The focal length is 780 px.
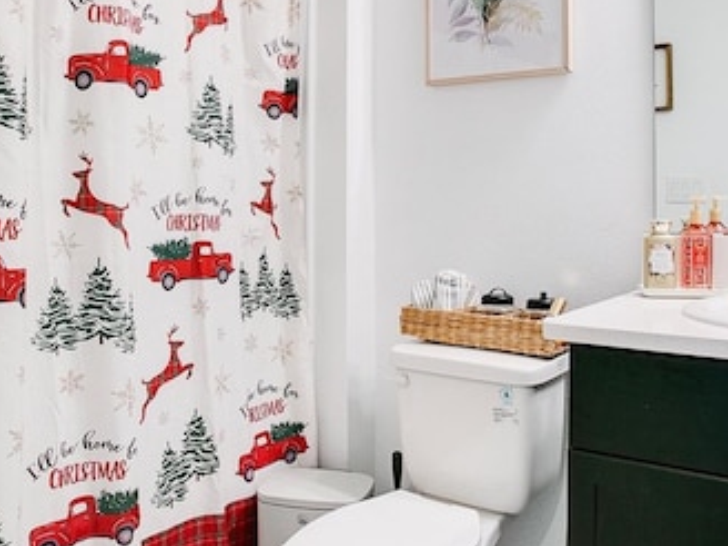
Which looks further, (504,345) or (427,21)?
(427,21)

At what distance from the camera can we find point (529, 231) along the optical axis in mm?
2106

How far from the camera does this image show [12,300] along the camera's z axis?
1.67 m

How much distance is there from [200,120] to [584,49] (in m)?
1.02

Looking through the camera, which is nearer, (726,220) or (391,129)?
(726,220)

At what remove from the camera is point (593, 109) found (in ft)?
6.46

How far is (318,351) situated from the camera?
7.94ft

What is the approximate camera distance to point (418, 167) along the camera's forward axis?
2.31 m

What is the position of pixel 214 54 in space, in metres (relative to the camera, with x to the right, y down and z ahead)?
(-0.40, -0.59, 2.09)

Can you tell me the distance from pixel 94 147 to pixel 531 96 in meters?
1.12

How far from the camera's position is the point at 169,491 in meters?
2.06

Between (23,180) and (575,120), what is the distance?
4.34 feet

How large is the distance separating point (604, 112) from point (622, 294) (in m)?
0.47

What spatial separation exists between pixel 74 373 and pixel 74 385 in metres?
0.03

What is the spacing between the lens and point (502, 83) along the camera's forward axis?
2121 millimetres

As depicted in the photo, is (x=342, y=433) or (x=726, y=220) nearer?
(x=726, y=220)

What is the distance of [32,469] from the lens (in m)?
1.75

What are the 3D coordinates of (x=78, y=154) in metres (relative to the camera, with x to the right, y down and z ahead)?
(-0.65, -0.27, 1.82)

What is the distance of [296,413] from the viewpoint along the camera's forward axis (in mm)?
2387

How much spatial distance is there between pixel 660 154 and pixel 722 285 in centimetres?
34

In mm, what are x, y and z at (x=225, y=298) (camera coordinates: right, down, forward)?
(-371, 65, 2157)
